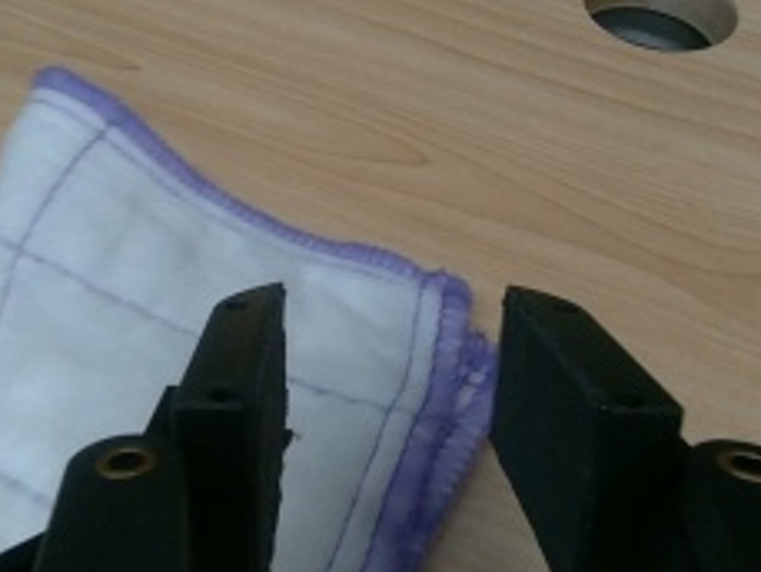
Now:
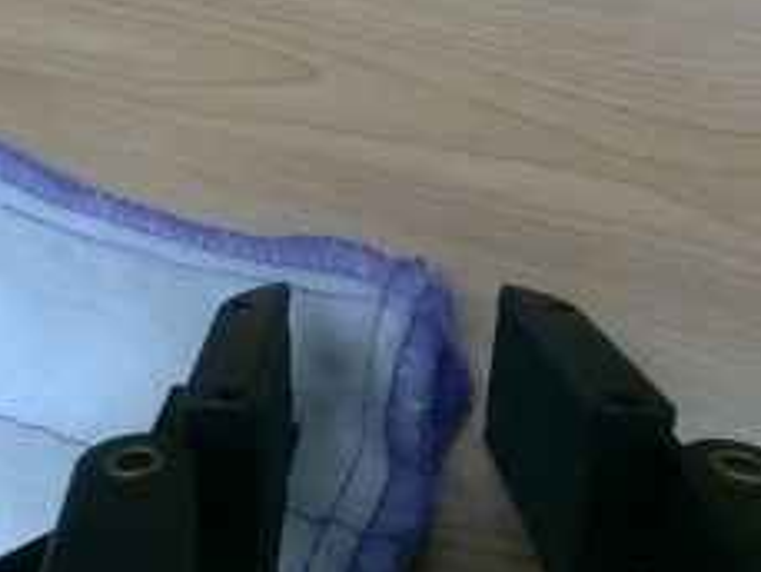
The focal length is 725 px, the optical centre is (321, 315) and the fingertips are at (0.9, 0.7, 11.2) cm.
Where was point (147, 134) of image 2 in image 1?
[301, 184]
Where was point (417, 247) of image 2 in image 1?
[463, 274]
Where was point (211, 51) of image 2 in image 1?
[351, 133]
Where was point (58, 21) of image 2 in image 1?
[238, 93]
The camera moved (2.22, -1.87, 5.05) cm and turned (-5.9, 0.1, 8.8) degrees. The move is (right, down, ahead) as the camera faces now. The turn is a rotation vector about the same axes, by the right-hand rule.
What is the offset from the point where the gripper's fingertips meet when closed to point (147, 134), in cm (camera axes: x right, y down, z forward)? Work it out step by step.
Match in image 1: (301, 184)
Lens distortion: small
With the camera's turn undone = (301, 184) rotated by (5.9, -0.1, -8.8) degrees = (273, 110)
Disparity in x = 273 - 147 = 126 px
Pixels from centre = 273 - 321 = -48 px
Depth = (focal length * move right - pixels from centre * move ahead) / disparity = (725 * 2.22 - (-48) * 5.05) / 126 = (1609.5 - (-242.4)) / 126 = 1851.9 / 126 = 14.7 cm
Right of the camera = (x - centre x) * depth / focal length = (147 - 321) * 14.7 / 725 = -3.5 cm
Down from the camera = (y - centre y) * depth / focal length = (134 - 315) * 14.7 / 725 = -3.7 cm
From the fingertips = (right, down, depth) - fingertips = (-3.5, -3.7, 14.7) - (0.9, 0.7, 11.2) = (-4.4, -4.4, 3.5) cm
Is that point where the fingertips would close? no
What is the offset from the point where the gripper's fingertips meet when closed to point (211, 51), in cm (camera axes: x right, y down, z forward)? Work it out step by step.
Match in image 1: (351, 133)
Lens distortion: small
With the camera's turn undone = (351, 133) rotated by (5.9, -0.1, -8.8) degrees = (316, 49)
Disparity in x = 316 - 211 = 105 px
Pixels from centre = 316 - 321 = -5 px
Depth = (focal length * move right - pixels from centre * move ahead) / disparity = (725 * 2.22 - (-5) * 5.05) / 105 = (1609.5 - (-25.25)) / 105 = 1634.75 / 105 = 15.6 cm
Right of the camera = (x - centre x) * depth / focal length = (211 - 321) * 15.6 / 725 = -2.4 cm
Down from the camera = (y - centre y) * depth / focal length = (51 - 315) * 15.6 / 725 = -5.7 cm
From the fingertips = (right, down, depth) - fingertips = (-2.4, -5.7, 15.6) - (0.9, 0.7, 11.2) = (-3.3, -6.4, 4.4) cm
Is that point where the fingertips would close? no
